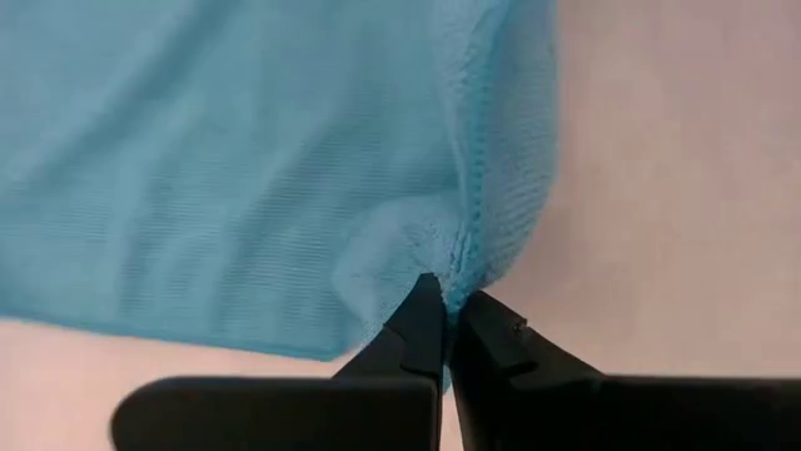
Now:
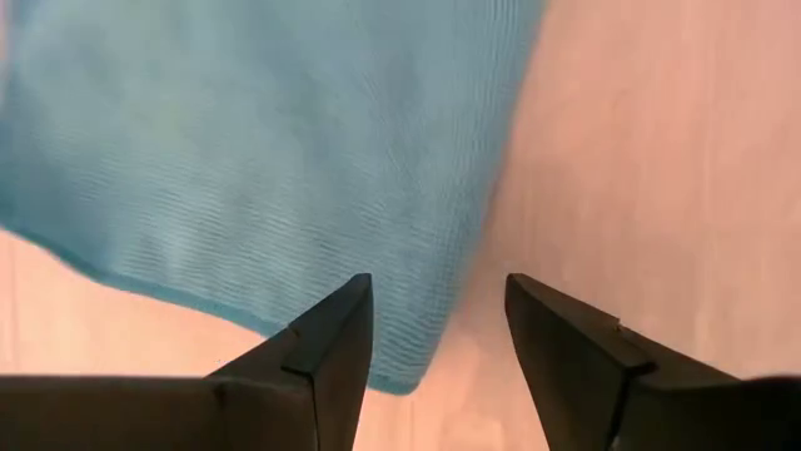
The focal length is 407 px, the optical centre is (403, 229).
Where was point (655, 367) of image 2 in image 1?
on the gripper
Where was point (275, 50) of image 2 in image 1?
[137, 115]
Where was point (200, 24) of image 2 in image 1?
[89, 105]
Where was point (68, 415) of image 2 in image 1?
on the gripper
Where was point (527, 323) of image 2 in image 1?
on the gripper
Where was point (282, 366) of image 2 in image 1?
on the gripper
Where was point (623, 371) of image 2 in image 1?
on the gripper
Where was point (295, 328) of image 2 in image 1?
on the gripper
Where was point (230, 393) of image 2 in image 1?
on the gripper
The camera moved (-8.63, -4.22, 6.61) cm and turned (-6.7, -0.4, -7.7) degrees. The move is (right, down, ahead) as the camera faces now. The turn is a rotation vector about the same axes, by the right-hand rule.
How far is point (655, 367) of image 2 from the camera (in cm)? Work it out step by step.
Same point in image 1: it moves with the camera, so can't triangulate
Estimated depth ≈ 6.0 cm
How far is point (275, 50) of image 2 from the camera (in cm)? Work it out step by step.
Same point in image 1: (137, 115)
Lens distortion: small
Without the rotation = (137, 115) rotated by (6.7, 0.4, 7.7) degrees = (150, 26)
Shift in x = 150 - 275 = -125 px
Pixels from centre = 150 - 403 = -253 px
Depth = (focal length · move right - pixels from centre · move ahead) / shift = (407 · (-8.63) - (-253) · 6.61) / (-125) = (-3512.41 - (-1672.33)) / (-125) = -1840.08 / (-125) = 14.7 cm
